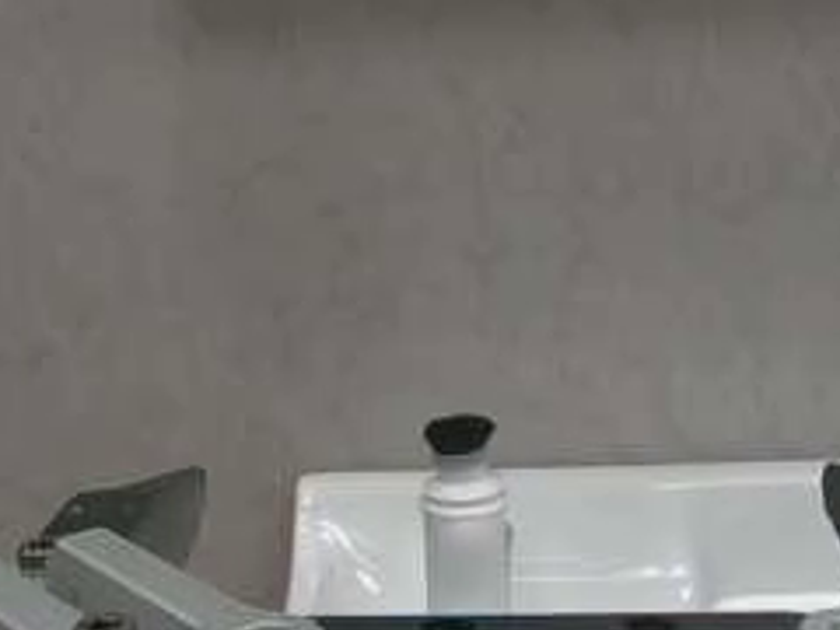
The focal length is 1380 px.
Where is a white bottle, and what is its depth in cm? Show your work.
Position in the image: (463, 533)
Opposite edges: (421, 516), (505, 512)
Apparent span = √((505 − 421)² + (516 − 512)²) = 84 px
Real span ≈ 3.6 cm
Distance = focal length × real span ÷ apparent span = 1380 × 3.6 ÷ 84 = 59.1 cm
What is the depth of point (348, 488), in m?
0.74
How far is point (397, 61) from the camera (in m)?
0.72
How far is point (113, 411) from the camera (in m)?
0.75
